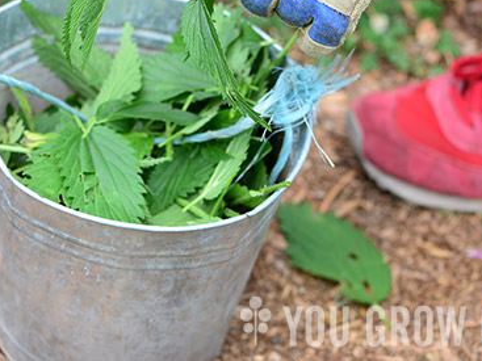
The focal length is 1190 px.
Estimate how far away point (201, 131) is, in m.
1.004
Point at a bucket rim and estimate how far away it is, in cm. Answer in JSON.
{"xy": [87, 217], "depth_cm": 86.5}
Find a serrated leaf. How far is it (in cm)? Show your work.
Position in the image: (212, 55)
Edges: (185, 4), (265, 127)
Size in pixels = √((265 − 185)² + (127 − 4)²) = 147 px
Real size ≈ 10.5 cm
Depth = focal length × real size / size in pixels = 1190 × 10.5 / 147 = 85.0 cm
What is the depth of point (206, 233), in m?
0.891
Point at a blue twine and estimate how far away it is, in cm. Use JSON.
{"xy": [272, 104], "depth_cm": 93.5}
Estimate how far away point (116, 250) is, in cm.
89.2
